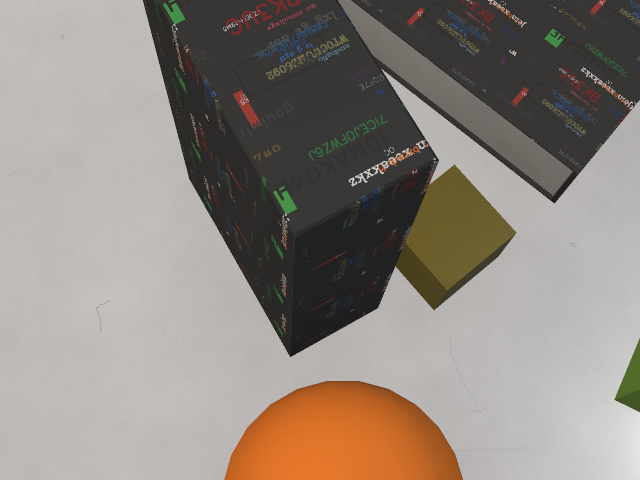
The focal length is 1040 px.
farther from camera: pixel 223,253 than the box near 294,152?
[A] Yes
[B] No
[A] Yes
Depth reading at the block near 451,238?
[A] 38.3cm
[B] 76.3cm
[A] 38.3cm
Taking 53cm as the threshold, is pixel 381,444 beyond it from the camera?
[A] No
[B] Yes
[A] No
which is deeper pixel 165,2 or pixel 502,443
[A] pixel 165,2
[B] pixel 502,443
[B] pixel 502,443
How far from the camera would you say pixel 325,462 is?
[A] 22.2cm
[B] 32.0cm
[B] 32.0cm
